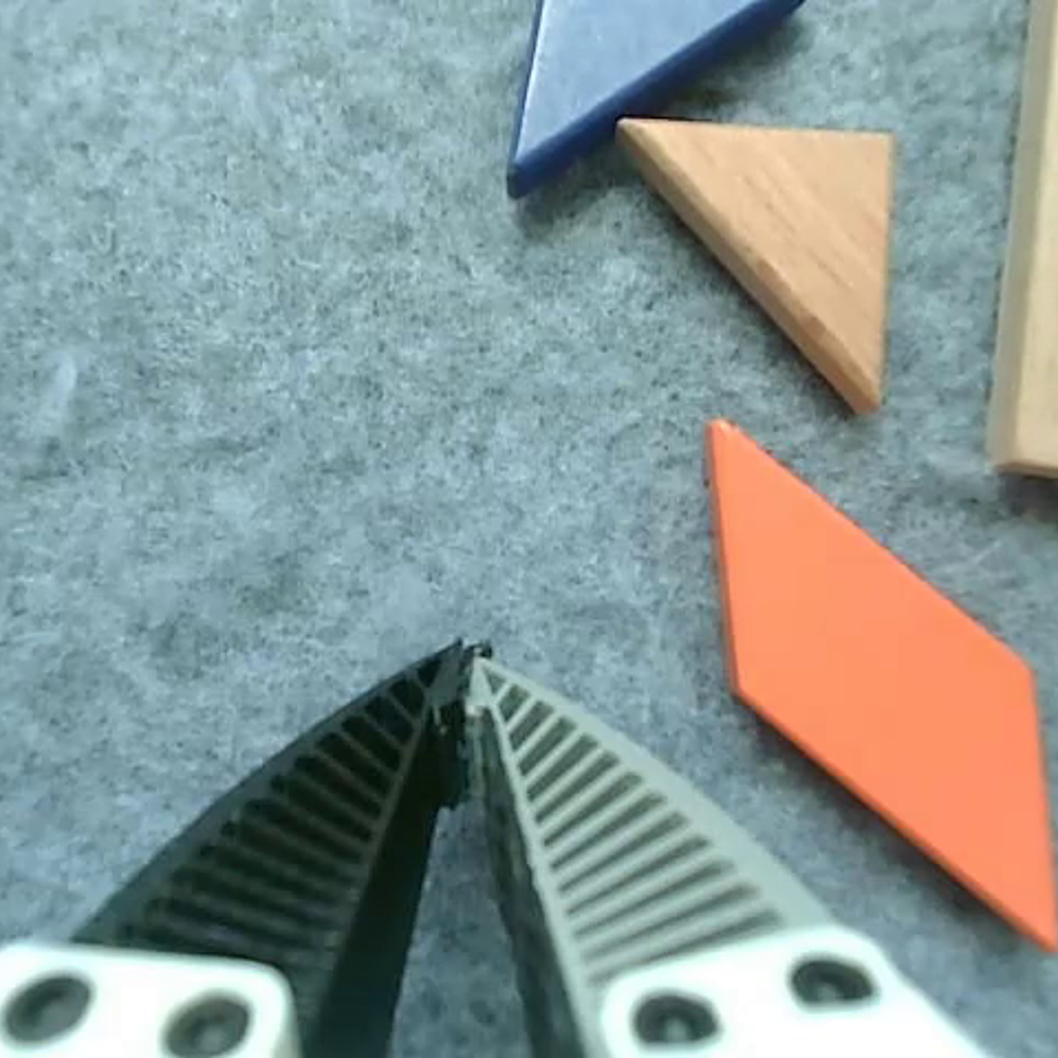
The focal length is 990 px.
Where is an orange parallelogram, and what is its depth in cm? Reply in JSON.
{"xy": [878, 688], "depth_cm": 12.0}
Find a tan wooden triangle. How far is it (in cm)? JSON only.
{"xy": [790, 230], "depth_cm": 12.3}
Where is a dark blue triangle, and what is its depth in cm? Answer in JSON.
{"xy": [631, 67], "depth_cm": 12.5}
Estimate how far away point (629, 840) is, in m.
0.092
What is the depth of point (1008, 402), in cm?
12.4
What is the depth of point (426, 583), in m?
0.133
